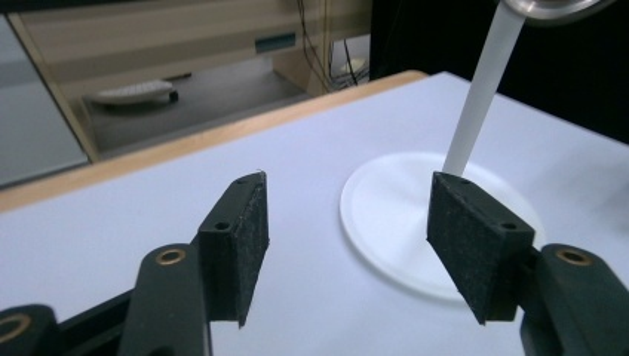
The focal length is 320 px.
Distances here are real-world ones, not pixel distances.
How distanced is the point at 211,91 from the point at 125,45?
2.512ft

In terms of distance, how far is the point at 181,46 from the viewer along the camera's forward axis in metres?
1.323

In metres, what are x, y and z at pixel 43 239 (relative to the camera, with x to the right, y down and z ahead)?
(-0.275, 0.062, 0.324)

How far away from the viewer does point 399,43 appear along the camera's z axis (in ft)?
4.563

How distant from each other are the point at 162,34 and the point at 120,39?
5.85 inches

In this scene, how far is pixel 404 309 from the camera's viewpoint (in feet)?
0.889

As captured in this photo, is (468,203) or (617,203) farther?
(617,203)

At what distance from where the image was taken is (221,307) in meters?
0.074

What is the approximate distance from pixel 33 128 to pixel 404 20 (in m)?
1.485

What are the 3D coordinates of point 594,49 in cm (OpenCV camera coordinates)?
(80.9, -37.2, 92.6)

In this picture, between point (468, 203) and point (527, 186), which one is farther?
point (527, 186)

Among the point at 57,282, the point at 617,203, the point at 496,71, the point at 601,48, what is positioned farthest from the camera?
the point at 601,48

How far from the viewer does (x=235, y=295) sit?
2.90 inches

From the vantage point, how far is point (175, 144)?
47.4 centimetres

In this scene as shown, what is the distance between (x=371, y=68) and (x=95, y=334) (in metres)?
1.638

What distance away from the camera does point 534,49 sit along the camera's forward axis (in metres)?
1.044

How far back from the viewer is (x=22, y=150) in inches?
47.16

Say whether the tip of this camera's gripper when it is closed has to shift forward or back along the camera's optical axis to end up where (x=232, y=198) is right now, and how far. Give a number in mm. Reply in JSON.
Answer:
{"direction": "back", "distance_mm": 27}

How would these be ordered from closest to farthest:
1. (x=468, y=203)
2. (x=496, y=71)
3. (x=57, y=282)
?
(x=468, y=203), (x=496, y=71), (x=57, y=282)

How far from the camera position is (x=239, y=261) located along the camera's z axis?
73 millimetres

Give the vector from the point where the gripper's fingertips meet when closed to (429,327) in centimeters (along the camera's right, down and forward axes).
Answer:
(8.3, 11.3, 14.6)

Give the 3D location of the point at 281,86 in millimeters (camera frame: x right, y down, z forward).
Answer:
(-212, -577, 2031)

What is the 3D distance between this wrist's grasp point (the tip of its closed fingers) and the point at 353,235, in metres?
0.215

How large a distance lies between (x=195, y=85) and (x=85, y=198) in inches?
72.29

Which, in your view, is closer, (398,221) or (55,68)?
(398,221)

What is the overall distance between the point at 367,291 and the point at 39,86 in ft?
4.503

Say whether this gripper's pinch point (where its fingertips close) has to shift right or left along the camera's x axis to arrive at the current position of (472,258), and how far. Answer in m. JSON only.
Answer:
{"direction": "right", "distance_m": 0.030}
